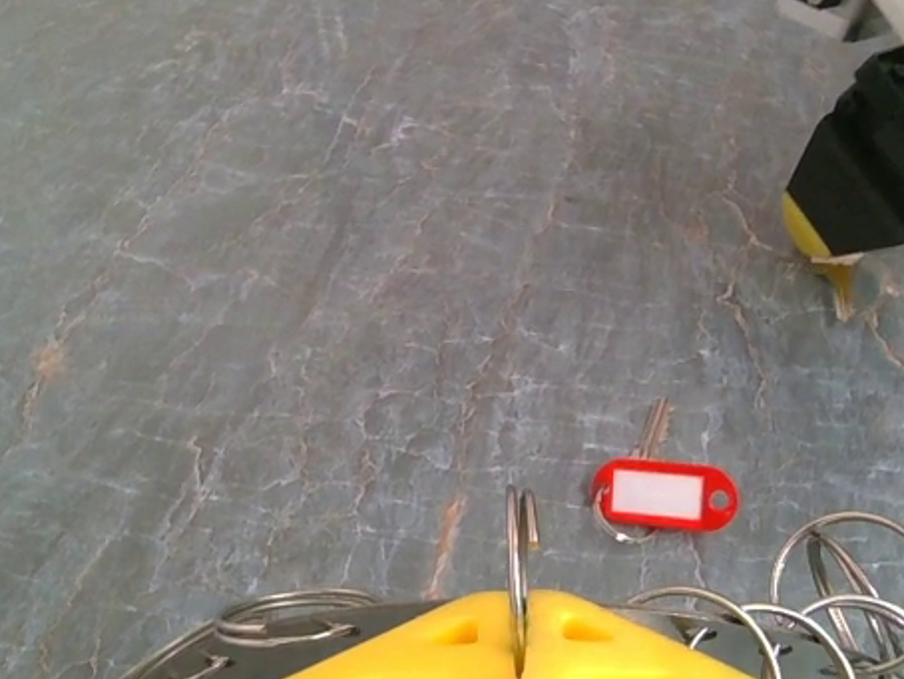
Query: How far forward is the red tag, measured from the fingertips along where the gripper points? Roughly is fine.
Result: 0.15 meters
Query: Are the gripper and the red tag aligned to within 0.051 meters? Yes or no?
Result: no
